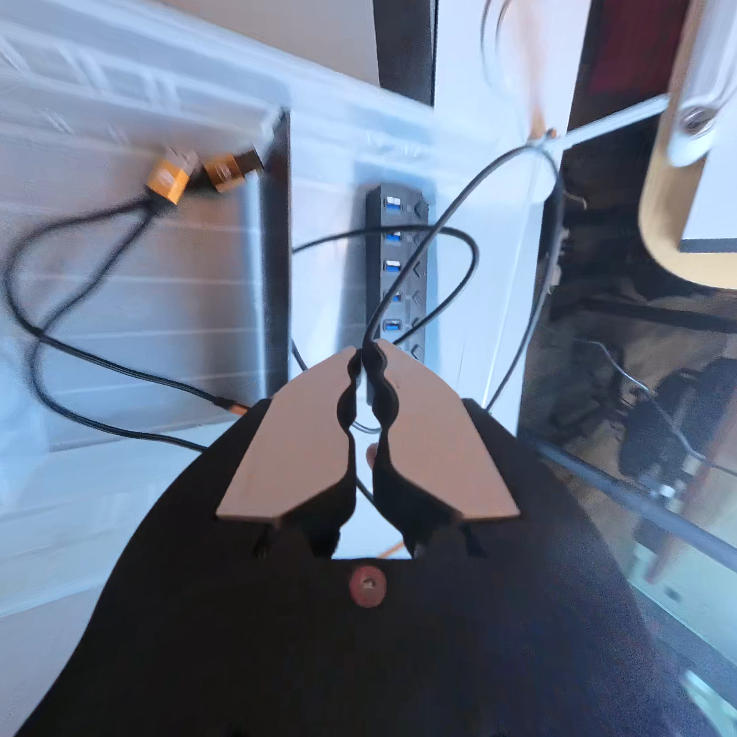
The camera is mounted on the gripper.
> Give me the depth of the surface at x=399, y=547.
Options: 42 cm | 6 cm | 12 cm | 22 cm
42 cm
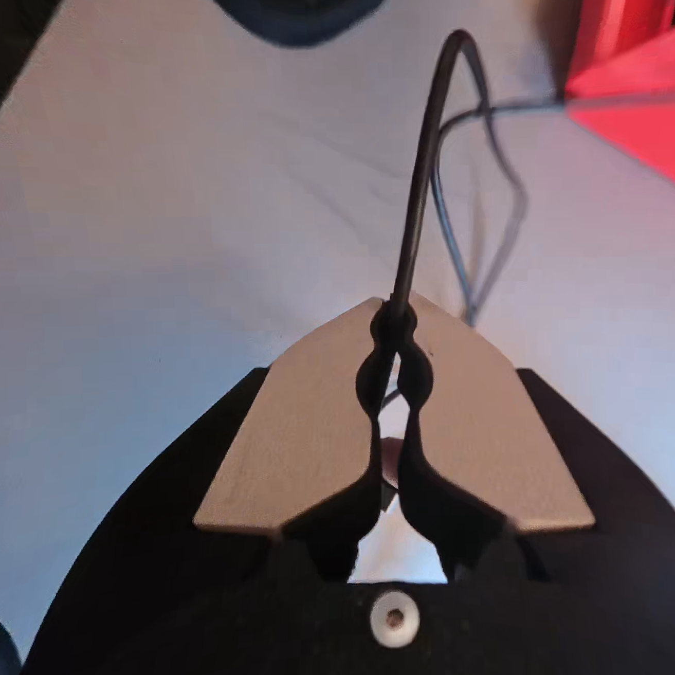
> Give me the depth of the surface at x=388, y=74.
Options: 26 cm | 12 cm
26 cm
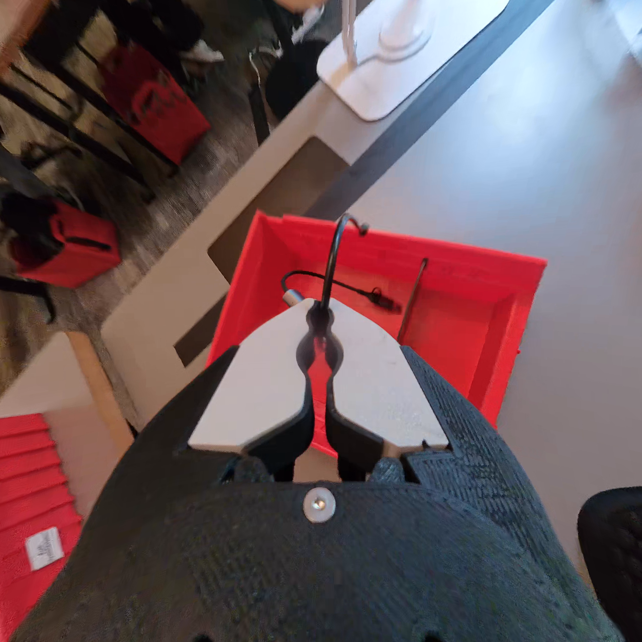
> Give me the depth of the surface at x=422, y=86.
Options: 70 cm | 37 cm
37 cm
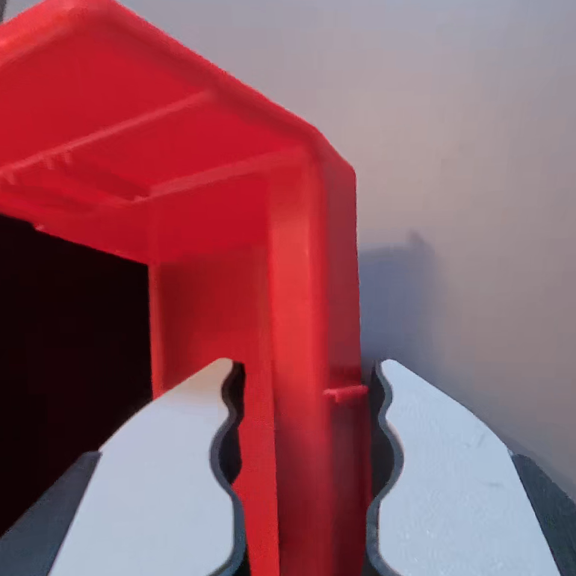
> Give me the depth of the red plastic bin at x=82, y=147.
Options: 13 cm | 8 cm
13 cm
